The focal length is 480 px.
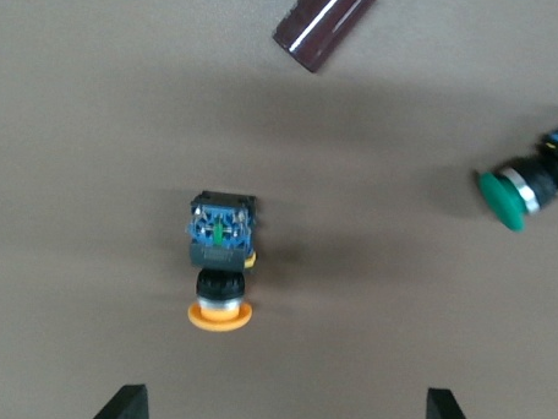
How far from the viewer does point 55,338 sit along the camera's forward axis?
0.34 meters

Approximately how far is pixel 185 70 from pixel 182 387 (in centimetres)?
22.1

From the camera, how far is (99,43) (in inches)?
10.75

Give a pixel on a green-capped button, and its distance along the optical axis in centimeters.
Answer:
(552,172), 24.6 centimeters

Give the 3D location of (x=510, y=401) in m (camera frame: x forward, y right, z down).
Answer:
(0.322, 0.167, 0.139)

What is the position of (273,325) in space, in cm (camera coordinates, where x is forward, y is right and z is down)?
(32.2, -0.3, 7.9)

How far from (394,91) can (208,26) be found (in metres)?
0.11

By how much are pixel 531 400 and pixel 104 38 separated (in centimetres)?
36.5

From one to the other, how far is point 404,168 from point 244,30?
0.390ft

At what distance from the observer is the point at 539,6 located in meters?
0.24

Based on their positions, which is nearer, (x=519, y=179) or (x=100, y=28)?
(x=519, y=179)

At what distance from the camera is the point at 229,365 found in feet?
1.10

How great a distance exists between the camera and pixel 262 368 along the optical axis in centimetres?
33.4

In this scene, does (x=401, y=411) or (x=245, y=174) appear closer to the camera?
(x=245, y=174)

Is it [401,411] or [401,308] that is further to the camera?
[401,411]

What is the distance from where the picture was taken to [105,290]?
326mm

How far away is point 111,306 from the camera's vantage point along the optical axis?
32.9 centimetres

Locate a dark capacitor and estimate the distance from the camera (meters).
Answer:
[326, 14], 0.232 meters

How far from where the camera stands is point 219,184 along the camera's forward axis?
293 millimetres
